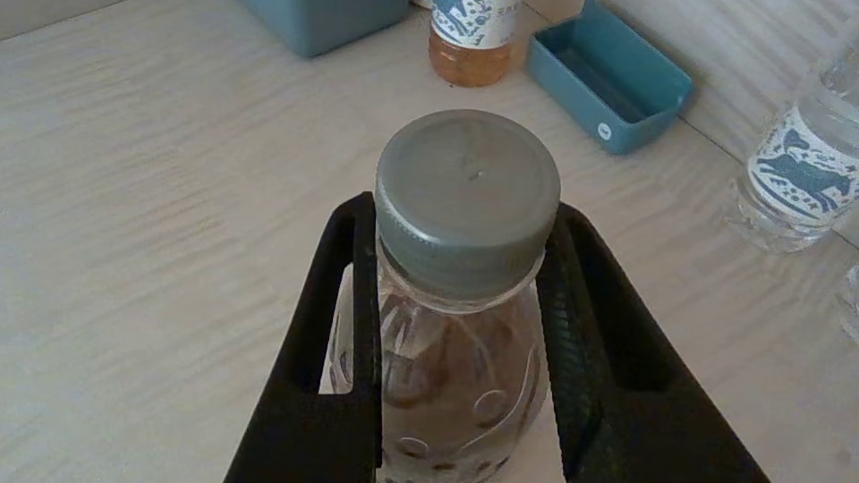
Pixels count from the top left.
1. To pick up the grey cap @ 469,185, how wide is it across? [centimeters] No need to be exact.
3 cm wide.
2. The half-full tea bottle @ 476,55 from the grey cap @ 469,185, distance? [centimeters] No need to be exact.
Approximately 34 cm.
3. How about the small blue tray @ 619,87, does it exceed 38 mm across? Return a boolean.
true
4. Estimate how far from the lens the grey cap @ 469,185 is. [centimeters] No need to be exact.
It's about 11 cm away.
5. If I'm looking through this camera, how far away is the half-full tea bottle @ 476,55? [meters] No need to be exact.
About 0.42 m.
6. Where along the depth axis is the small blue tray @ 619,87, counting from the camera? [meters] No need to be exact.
It's 0.43 m away.
